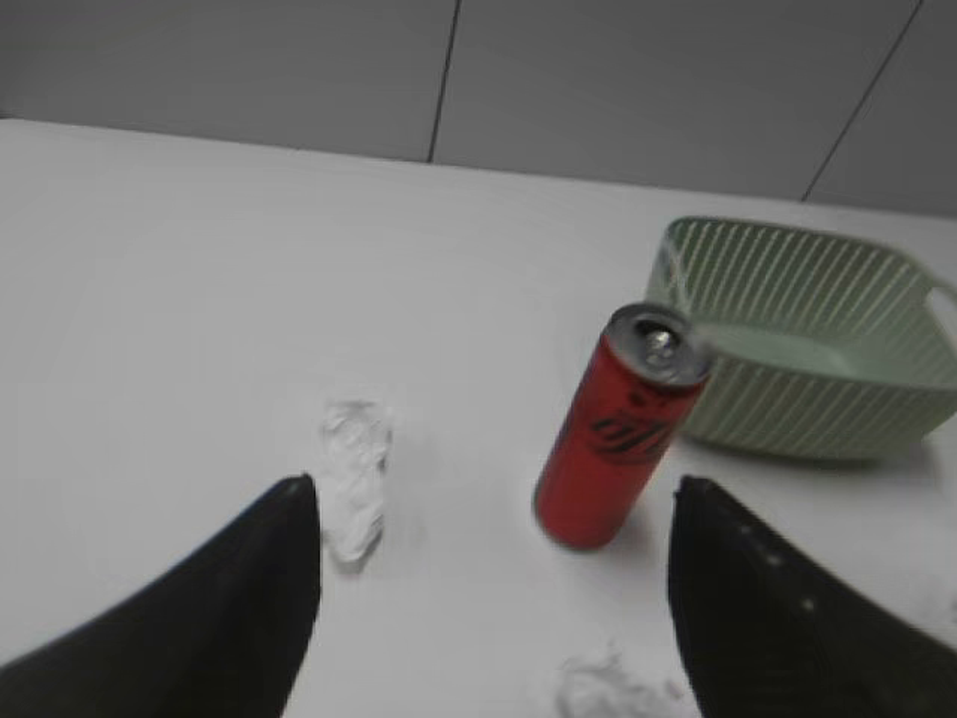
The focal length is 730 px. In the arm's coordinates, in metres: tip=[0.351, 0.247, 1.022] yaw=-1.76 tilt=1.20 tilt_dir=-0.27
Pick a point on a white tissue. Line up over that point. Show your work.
White tissue: pixel (356, 427)
Spot straight below the gripper: below the image
Offset right in the image: about -0.026 m
Offset up in the image: about 0.214 m
Image right, in the arm's axes = (cos(yaw), sin(yaw)) = (cos(-1.76), sin(-1.76)) = (-0.188, -0.982)
Image up, in the arm's axes = (-sin(yaw), cos(yaw)) = (0.982, -0.188)
Move = offset right * image right + offset up * image up = -0.026 * (-0.188, -0.982) + 0.214 * (0.982, -0.188) = (0.215, -0.015) m
New position = tip + move = (0.351, 0.247) + (0.215, -0.015) = (0.566, 0.232) m
Distance to move = sqrt(0.215^2 + (-0.015)^2) = 0.216 m
Already lined up (within 0.02 m)? 0.216 >= 0.02, so no
